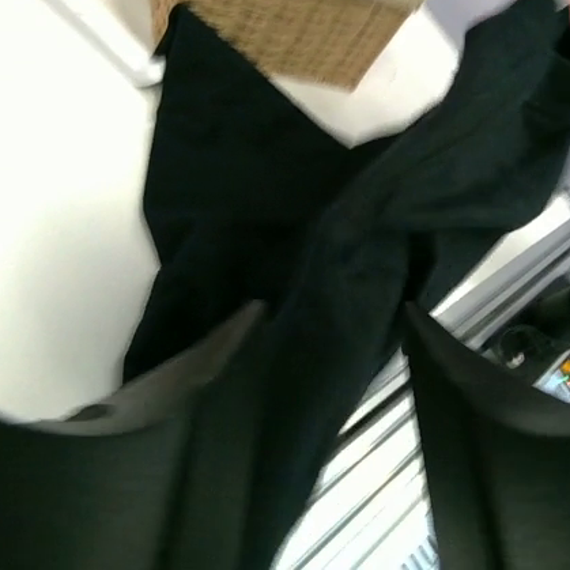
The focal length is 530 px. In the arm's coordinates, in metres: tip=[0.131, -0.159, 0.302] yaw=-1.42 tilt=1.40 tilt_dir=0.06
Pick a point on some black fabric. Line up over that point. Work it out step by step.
Black fabric: pixel (263, 210)
Going straight down, the gripper lands at: (148, 454)
Error right in the picture ≈ 0.065 m
Error up in the picture ≈ 0.224 m
Picture right, in the arm's axes = (cos(yaw), sin(yaw)) = (cos(-1.42), sin(-1.42)) = (0.150, -0.989)
Picture up, in the arm's axes = (-sin(yaw), cos(yaw)) = (0.989, 0.150)
Move = error right × picture right + error up × picture up = 0.065 × (0.150, -0.989) + 0.224 × (0.989, 0.150) = (0.231, -0.031) m
Goal = tip + move = (0.131, -0.159) + (0.231, -0.031) = (0.362, -0.190) m
Distance to move = √(0.231² + (-0.031)²) = 0.233 m
Lined up to begin with (within 0.02 m)? 0.233 ≥ 0.02, so no
